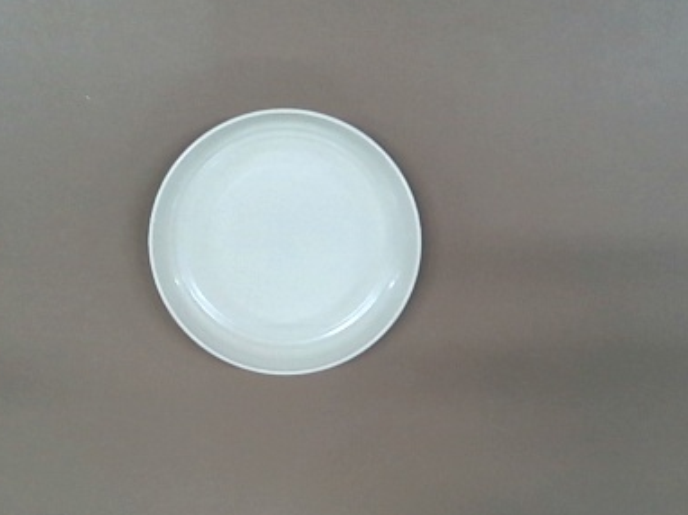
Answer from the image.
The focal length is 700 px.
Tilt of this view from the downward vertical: 13°
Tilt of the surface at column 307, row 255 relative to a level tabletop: 1°
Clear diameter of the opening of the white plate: 18.8 centimetres
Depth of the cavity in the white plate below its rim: 1.9 centimetres
